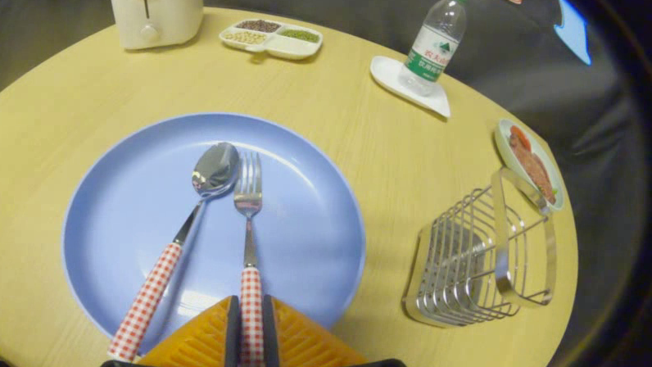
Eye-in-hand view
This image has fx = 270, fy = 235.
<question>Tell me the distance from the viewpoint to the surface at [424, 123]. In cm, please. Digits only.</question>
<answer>35.7</answer>
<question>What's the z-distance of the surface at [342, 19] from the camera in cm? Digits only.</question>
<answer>53.5</answer>
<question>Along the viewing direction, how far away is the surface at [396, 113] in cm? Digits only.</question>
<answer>34.9</answer>
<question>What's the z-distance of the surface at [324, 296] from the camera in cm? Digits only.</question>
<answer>16.4</answer>
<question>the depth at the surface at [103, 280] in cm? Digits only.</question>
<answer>12.4</answer>
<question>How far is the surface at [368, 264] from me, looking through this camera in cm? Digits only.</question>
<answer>21.0</answer>
